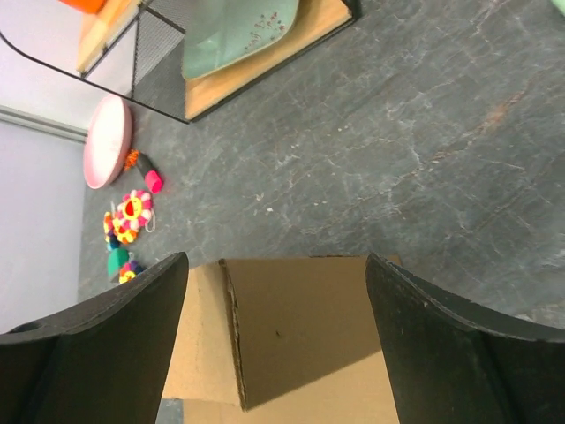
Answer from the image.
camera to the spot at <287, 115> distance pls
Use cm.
The spot at <287, 115> has a depth from the camera of 39.2 centimeters.
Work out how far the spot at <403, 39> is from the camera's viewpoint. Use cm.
From the look of it, the spot at <403, 39> is 30.8 centimeters from the camera.
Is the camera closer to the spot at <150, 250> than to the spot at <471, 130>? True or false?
false
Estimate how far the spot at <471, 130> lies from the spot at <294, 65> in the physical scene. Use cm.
Between the spot at <294, 65> and the spot at <471, 130>, the distance is 21.7 centimeters.
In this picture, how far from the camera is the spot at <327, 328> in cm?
The spot at <327, 328> lies at roughly 17.8 centimeters from the camera.
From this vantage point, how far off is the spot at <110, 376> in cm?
From where the picture was taken, the spot at <110, 376> is about 8.2 centimeters away.
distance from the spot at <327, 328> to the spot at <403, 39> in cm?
The estimated distance from the spot at <403, 39> to the spot at <327, 328> is 26.6 centimeters.
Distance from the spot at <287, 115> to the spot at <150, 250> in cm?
As the crow flies, the spot at <150, 250> to the spot at <287, 115> is 32.6 centimeters.
